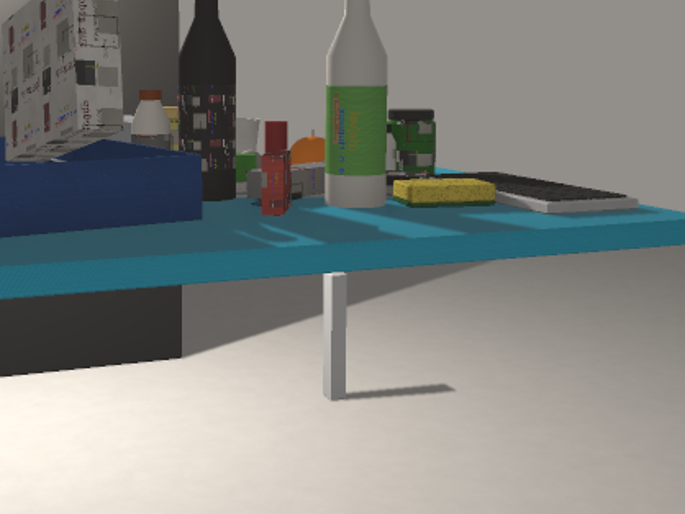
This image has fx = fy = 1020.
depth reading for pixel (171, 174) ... 3.7 feet
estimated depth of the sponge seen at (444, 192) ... 4.2 feet
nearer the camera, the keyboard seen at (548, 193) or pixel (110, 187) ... Pixel (110, 187)
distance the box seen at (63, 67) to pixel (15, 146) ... 0.7 feet
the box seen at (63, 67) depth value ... 3.8 feet
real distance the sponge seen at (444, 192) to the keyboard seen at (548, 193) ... 0.4 feet
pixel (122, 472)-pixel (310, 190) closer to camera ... Pixel (310, 190)
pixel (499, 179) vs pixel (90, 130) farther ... Pixel (499, 179)
